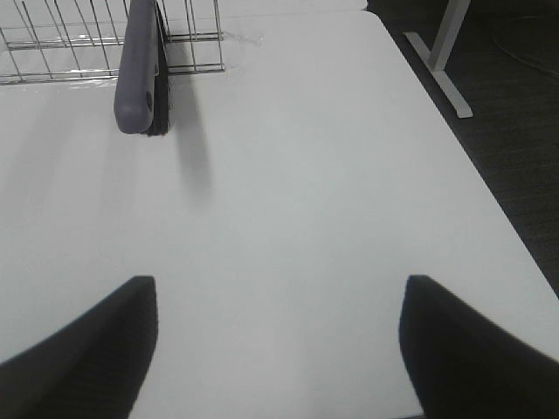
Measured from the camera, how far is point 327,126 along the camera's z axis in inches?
20.52

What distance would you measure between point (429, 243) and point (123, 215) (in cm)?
29.3

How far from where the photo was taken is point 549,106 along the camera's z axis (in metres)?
1.71

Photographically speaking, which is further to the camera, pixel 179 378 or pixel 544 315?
pixel 544 315

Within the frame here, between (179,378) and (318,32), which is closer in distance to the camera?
(179,378)

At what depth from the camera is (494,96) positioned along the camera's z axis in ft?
5.71

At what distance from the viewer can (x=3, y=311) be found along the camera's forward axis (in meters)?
0.35

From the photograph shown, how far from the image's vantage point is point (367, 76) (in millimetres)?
590

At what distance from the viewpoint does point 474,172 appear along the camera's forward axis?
48.1 centimetres

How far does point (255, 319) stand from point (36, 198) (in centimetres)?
24.8

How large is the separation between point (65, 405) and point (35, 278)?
1.155 ft

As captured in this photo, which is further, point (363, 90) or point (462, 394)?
point (363, 90)

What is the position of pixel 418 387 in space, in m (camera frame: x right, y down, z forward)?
(0.035, 0.048, 0.110)

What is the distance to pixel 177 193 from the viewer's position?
442mm

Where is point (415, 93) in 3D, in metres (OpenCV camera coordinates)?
(0.176, -0.130, 0.570)

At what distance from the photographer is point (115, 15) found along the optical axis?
0.65 meters

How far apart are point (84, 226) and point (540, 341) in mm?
408
